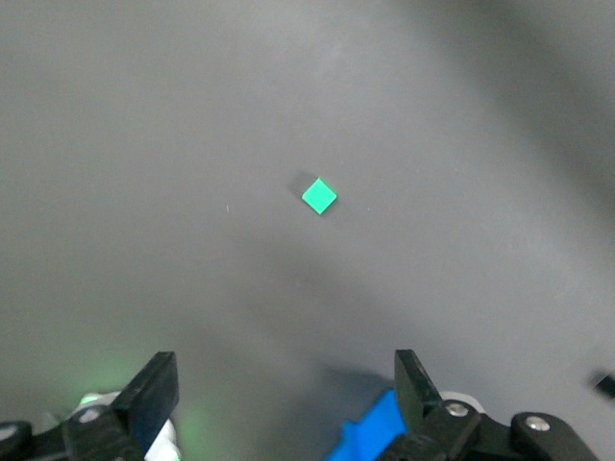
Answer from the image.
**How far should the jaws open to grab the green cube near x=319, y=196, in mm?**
40 millimeters.

